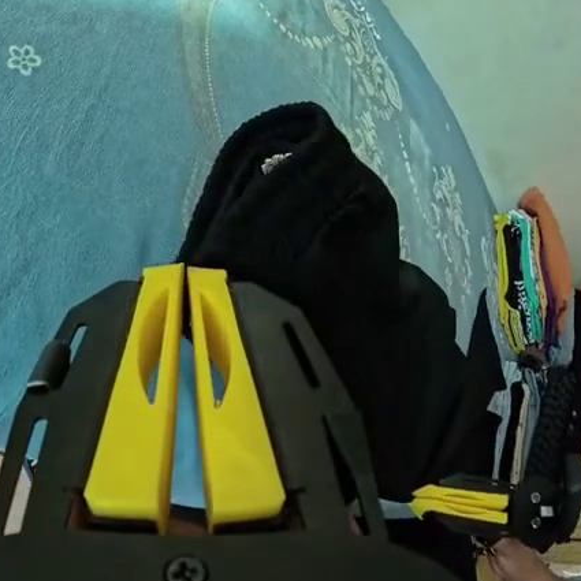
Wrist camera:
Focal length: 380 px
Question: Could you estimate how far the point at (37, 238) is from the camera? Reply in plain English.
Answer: It's 224 mm away.

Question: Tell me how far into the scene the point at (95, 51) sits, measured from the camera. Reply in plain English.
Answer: The camera is 274 mm from the point at (95, 51).

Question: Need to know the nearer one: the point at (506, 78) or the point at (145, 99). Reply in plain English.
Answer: The point at (145, 99).

